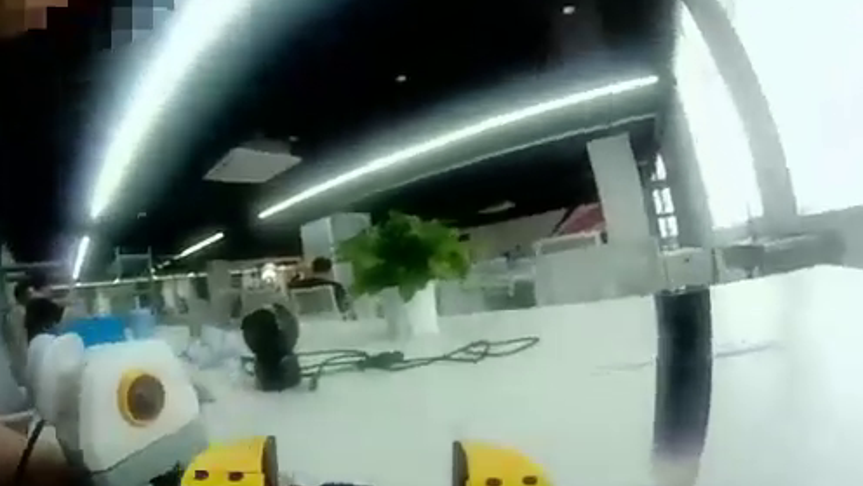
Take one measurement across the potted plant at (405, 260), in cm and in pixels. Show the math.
Real span ≈ 28.8 cm
Edge pixels: (382, 221), (438, 315)
Span in the image = √((438 − 382)² + (315 − 221)²) = 109 px
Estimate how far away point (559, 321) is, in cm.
76.0
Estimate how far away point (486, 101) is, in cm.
344.7
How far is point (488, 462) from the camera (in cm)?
8.6
